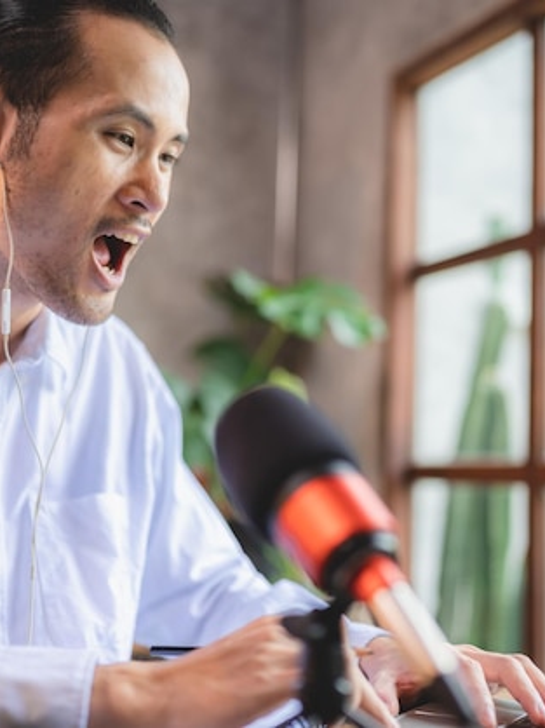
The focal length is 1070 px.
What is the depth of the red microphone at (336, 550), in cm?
58.9
